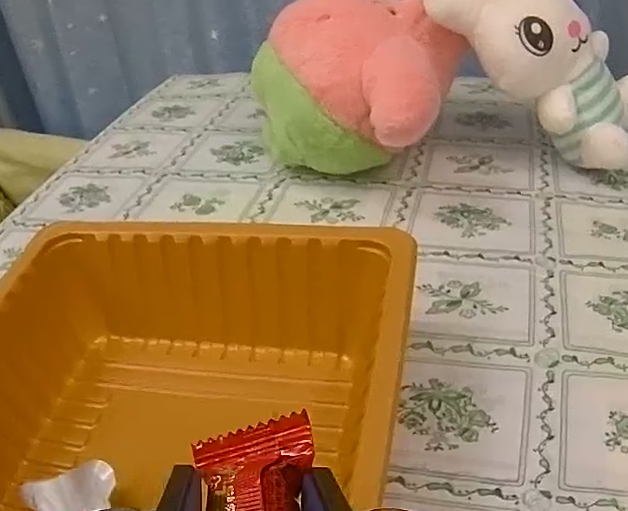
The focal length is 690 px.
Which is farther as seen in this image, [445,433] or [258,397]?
[258,397]

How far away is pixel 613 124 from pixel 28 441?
44.7 centimetres

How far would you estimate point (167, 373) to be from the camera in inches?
14.66

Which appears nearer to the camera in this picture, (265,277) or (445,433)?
(445,433)

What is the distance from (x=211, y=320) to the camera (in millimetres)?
384

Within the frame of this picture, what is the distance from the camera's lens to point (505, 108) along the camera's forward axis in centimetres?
63.2

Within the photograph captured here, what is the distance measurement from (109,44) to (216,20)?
10.81 inches

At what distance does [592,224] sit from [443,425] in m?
0.21

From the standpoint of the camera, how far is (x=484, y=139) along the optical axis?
57.6 cm

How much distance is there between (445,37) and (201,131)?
250mm

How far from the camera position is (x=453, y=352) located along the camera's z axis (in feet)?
1.20

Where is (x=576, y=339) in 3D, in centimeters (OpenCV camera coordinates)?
(14.4, 4.4, 36.2)

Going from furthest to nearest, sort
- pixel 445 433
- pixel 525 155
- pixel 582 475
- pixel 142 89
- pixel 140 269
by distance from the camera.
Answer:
1. pixel 142 89
2. pixel 525 155
3. pixel 140 269
4. pixel 445 433
5. pixel 582 475

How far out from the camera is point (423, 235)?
45.8cm

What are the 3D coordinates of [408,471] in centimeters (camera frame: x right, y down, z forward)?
(4.4, 9.8, 30.7)

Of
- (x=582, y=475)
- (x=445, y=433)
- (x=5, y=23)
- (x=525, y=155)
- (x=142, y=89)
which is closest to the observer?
(x=582, y=475)

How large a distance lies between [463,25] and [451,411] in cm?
28.6

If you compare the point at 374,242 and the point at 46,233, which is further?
the point at 46,233

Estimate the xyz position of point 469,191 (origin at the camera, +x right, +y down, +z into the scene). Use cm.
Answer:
(11.4, -4.8, 50.6)

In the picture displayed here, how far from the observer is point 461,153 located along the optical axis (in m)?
0.55

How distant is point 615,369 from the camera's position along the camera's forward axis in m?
0.34

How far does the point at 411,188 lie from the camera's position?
51.4 cm

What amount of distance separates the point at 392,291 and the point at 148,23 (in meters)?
0.88
